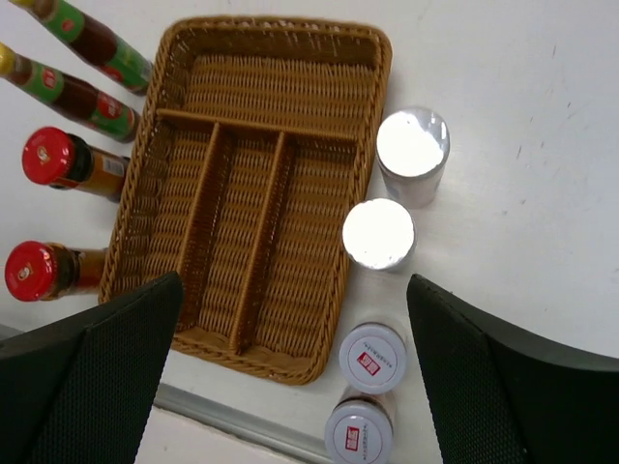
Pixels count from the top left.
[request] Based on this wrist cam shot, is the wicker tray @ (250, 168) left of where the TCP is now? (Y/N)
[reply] Y.
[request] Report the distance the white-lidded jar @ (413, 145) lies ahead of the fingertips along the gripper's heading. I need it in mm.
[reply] 162
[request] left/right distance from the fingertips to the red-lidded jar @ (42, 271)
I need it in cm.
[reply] left 27.9
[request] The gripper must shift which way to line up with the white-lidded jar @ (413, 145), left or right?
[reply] right
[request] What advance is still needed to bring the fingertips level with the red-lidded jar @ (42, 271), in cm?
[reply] 14.1
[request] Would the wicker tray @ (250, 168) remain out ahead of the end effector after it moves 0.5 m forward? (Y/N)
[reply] N.
